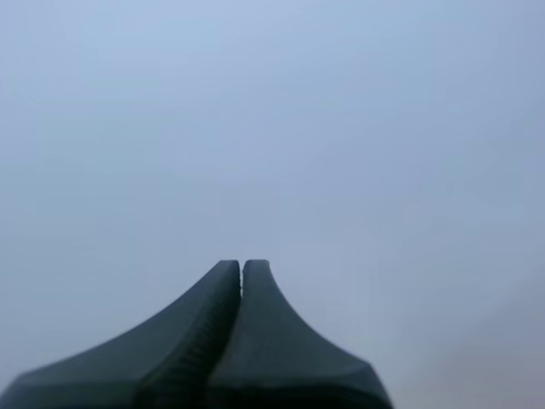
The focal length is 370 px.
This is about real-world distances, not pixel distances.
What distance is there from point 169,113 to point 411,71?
152mm

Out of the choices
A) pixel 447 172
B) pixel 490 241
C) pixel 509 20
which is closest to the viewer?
pixel 509 20

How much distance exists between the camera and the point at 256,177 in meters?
0.254

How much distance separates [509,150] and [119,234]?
28.6cm

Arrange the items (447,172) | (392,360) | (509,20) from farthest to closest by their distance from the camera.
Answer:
(392,360), (447,172), (509,20)

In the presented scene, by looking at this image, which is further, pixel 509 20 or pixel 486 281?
pixel 486 281

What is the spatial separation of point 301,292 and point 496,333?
208mm

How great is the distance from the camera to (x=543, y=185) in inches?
10.75

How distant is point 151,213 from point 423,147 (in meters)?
0.195

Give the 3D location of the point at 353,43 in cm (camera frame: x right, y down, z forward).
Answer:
(4.8, -9.6, 21.6)

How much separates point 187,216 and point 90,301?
112 mm

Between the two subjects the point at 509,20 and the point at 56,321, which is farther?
the point at 56,321

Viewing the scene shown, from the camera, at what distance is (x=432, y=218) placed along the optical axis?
0.281m

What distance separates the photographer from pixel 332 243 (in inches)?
11.23

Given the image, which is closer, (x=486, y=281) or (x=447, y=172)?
(x=447, y=172)

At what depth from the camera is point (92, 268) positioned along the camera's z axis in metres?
0.281

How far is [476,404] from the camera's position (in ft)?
1.341

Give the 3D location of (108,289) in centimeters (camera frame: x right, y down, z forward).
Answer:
(-12.7, 6.6, 29.1)

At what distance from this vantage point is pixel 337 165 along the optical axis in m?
0.253

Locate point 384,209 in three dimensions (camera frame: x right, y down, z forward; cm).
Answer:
(8.4, 0.4, 27.4)

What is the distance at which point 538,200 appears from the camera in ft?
0.918

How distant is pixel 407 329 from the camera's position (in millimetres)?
340

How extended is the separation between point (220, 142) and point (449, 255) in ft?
0.679
